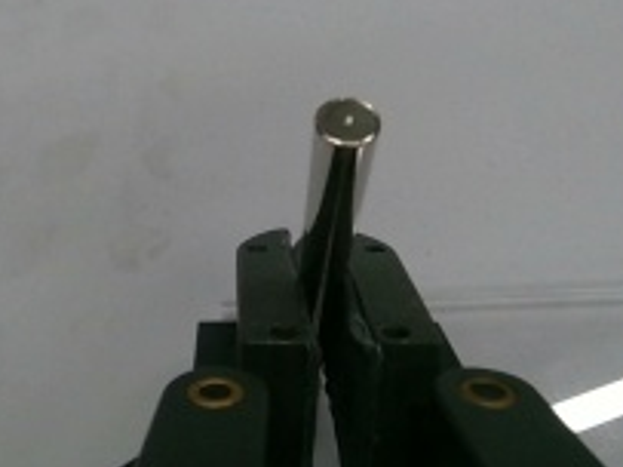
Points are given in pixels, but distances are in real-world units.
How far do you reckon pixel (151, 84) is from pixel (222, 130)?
~23 mm
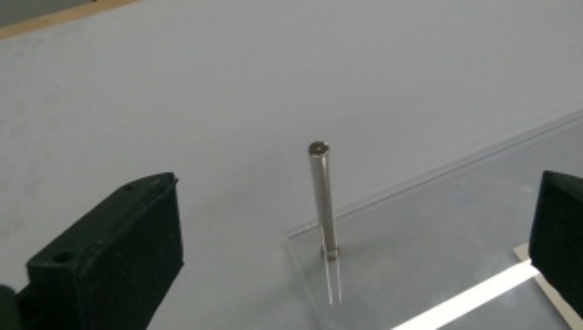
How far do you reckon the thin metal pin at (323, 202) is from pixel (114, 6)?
~278 mm
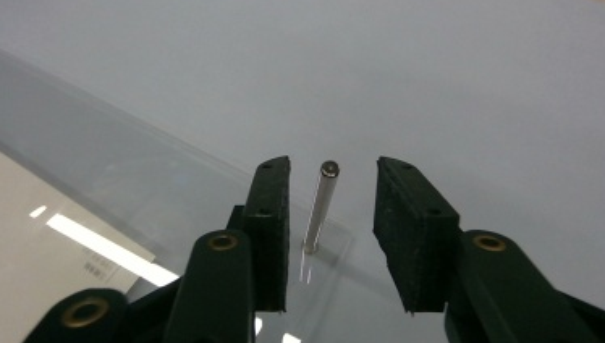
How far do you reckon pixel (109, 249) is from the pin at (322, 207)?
~112 mm
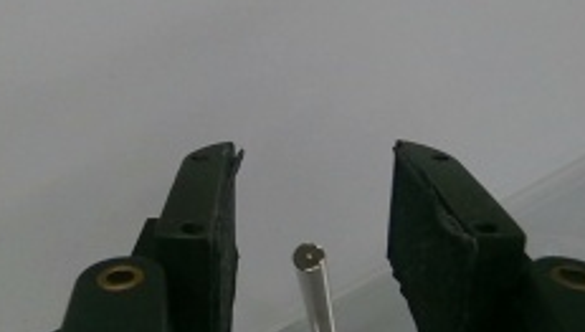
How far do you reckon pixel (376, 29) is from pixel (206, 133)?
~76 mm
